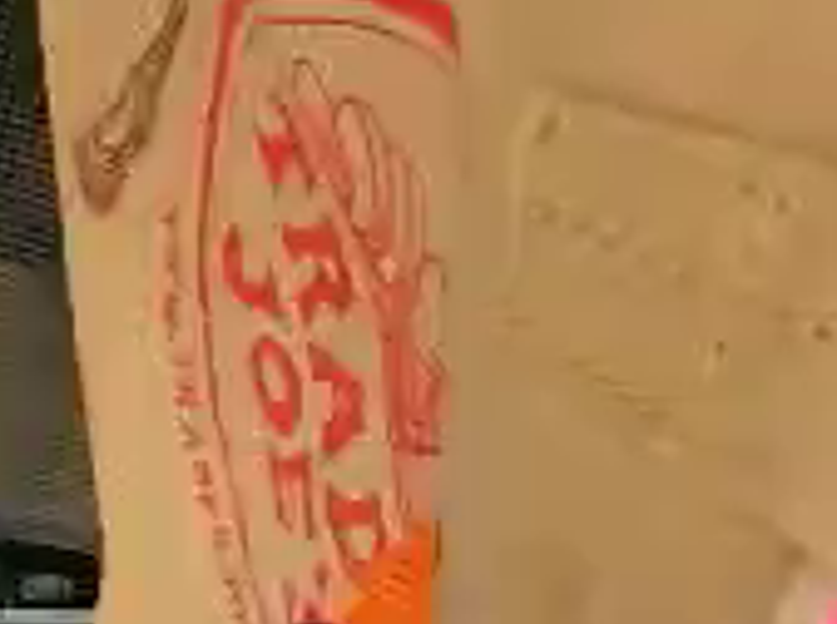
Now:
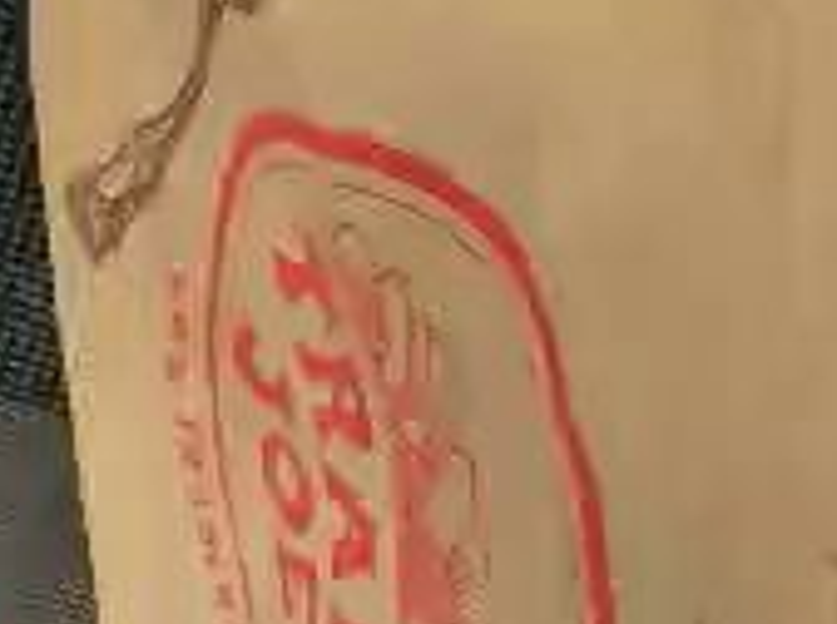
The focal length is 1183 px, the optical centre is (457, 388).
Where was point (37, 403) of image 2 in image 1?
[30, 263]
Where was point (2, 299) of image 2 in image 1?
[2, 171]
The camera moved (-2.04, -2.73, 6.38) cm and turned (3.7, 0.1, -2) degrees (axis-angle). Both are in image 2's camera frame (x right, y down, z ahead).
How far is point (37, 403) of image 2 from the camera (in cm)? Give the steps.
Same point in image 1: (30, 263)
Lens distortion: small
With the camera's turn undone = (30, 263) rotated by (-3.7, -0.1, 2) degrees = (33, 325)
Parallax in y = 325 - 403 = -78 px
Pixels from centre = 325 - 388 = -63 px
Depth = (focal length * move down - pixels from centre * move ahead) / parallax = (1183 * (-2.73) - (-63) * 6.38) / (-78) = (-3229.59 - (-401.94)) / (-78) = -2827.65 / (-78) = 36.3 cm
